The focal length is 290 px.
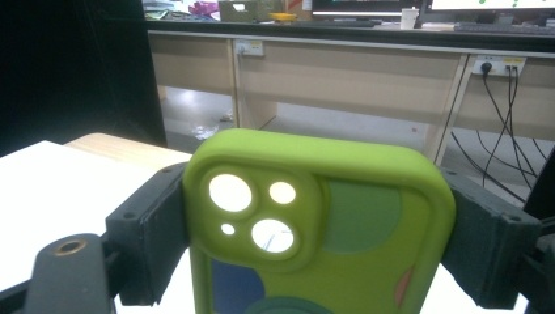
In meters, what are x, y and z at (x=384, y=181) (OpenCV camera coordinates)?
(0.028, 0.006, 0.075)

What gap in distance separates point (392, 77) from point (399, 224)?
1.51 m

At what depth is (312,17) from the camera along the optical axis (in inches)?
67.93

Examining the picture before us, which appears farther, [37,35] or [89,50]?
[89,50]

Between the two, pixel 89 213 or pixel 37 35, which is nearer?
pixel 89 213

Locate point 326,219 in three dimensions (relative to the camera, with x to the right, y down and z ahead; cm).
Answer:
(1.4, 1.8, 8.2)

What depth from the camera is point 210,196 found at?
8.5 centimetres

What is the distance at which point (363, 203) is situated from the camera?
0.08 meters

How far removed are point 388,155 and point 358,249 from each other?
0.03m

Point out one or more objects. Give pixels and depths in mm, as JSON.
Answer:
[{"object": "case", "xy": [320, 221], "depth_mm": 81}]

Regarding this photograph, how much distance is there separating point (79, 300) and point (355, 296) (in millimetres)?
74

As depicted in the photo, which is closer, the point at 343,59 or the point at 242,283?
the point at 242,283

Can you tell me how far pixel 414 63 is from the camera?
1.35 m

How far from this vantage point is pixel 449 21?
1.58m

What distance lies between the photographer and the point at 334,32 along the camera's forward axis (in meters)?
0.93

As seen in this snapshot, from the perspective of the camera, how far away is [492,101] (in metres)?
1.23

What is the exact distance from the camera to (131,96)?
139.6 centimetres

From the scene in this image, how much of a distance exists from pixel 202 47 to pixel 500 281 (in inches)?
72.01
